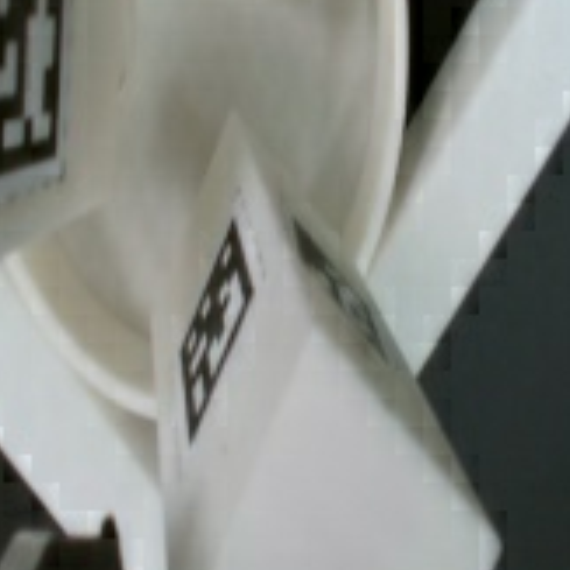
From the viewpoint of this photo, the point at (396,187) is 148 mm away.
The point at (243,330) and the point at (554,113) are 89 mm apart.
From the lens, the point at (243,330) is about 98 mm away.
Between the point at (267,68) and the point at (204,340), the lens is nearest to the point at (204,340).
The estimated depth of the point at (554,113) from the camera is 136 mm.
